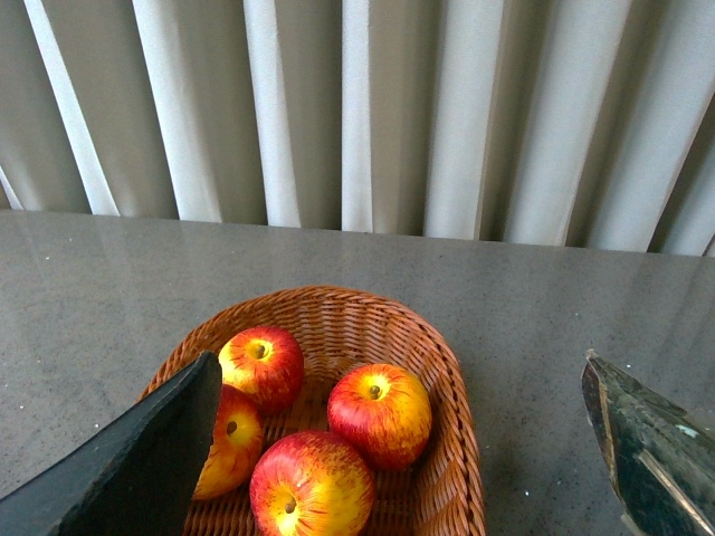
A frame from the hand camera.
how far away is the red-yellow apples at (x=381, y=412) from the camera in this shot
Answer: about 29.0 cm
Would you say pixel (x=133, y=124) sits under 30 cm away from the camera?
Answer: no
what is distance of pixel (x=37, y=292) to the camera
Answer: about 55.7 cm
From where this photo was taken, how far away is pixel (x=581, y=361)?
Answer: about 46.0 cm
